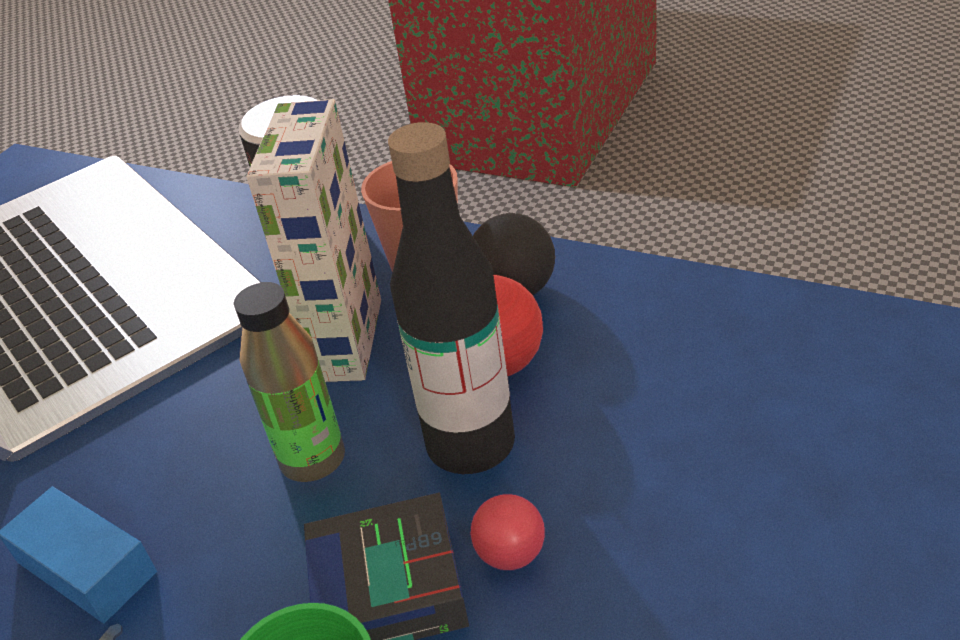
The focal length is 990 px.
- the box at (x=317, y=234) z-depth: 63 cm
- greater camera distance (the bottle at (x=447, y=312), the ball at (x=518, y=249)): the ball
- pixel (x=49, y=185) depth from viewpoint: 95 cm
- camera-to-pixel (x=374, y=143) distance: 232 cm
